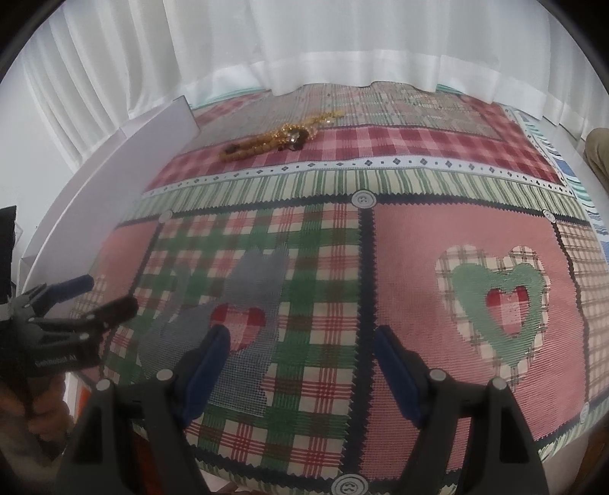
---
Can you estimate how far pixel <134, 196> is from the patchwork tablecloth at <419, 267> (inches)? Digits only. 16.9
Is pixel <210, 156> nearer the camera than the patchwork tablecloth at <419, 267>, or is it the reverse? patchwork tablecloth at <419, 267>
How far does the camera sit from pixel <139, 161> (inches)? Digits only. 12.0
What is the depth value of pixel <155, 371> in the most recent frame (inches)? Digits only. 6.1
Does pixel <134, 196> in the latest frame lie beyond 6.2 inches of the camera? yes
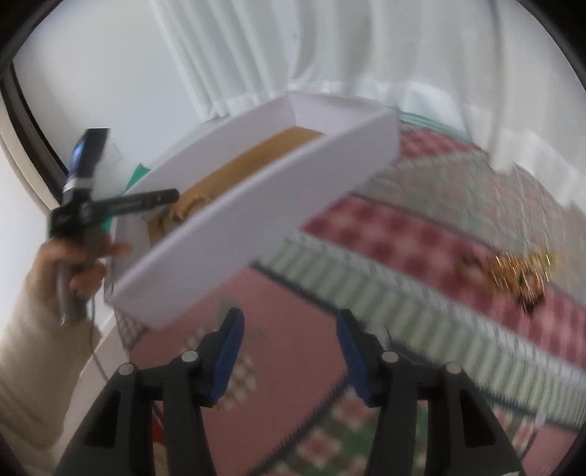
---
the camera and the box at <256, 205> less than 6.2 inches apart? no
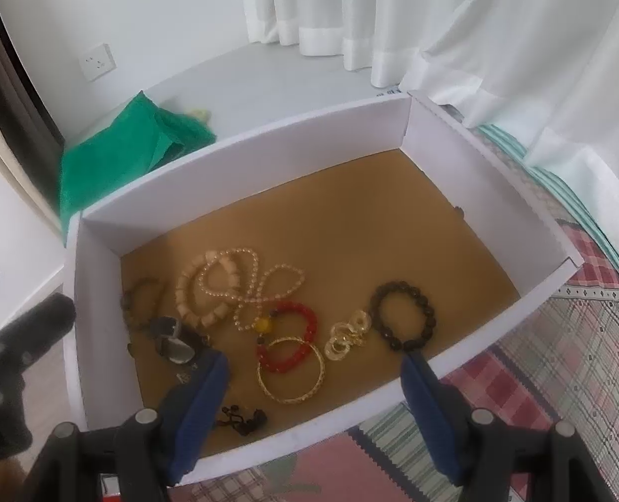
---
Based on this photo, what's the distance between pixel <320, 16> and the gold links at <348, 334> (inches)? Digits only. 27.9
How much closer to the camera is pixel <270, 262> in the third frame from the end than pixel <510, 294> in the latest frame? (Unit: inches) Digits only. 4.1
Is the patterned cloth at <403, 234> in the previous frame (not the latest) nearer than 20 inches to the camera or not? yes
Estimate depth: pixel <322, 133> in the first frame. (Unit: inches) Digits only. 11.6
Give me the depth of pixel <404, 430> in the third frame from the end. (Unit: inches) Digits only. 4.2
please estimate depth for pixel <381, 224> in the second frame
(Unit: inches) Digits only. 10.5
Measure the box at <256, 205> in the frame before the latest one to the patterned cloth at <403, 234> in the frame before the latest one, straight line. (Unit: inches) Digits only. 6.9
